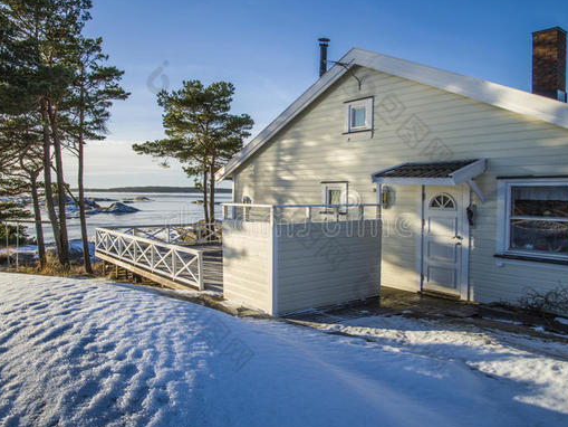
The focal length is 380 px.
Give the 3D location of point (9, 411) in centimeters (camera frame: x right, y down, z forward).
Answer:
(-200, 145, 286)

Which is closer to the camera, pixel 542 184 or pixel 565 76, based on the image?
pixel 542 184

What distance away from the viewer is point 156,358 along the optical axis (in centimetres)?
352

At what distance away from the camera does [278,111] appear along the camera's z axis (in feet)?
38.6

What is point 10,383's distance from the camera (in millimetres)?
3124

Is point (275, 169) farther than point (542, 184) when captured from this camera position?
Yes

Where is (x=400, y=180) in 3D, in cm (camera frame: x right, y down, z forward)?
(240, -68, 782)

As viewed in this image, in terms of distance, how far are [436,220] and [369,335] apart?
3.68 metres

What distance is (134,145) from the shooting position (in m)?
24.1

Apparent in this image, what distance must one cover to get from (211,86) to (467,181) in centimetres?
1856

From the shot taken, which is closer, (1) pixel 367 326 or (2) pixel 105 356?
(2) pixel 105 356

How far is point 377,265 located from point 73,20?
1699 centimetres

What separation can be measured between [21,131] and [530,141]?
694 inches

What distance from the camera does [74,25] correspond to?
56.0 ft

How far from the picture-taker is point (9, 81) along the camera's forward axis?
13.6m

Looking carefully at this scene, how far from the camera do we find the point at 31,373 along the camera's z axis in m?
3.22

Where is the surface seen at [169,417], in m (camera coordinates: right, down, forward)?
(-0.83, 1.48, 2.80)

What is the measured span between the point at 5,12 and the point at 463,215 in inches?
730

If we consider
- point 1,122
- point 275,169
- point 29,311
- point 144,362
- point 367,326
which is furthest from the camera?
point 1,122

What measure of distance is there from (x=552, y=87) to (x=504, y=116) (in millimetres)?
1939

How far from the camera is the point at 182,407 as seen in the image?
9.52 feet

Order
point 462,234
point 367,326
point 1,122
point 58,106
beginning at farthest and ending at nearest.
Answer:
point 58,106 > point 1,122 > point 462,234 > point 367,326

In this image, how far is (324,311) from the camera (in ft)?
24.6
